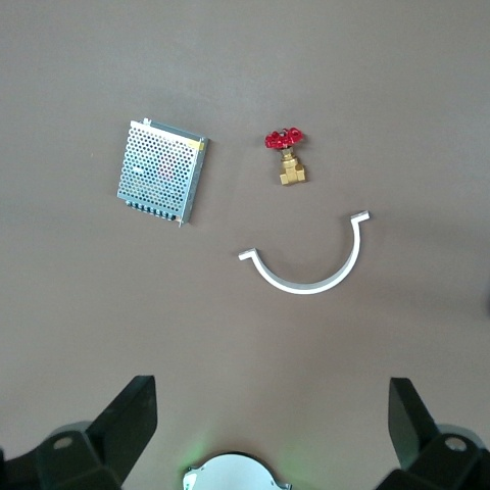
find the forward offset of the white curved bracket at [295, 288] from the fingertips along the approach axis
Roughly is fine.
0.43 metres.
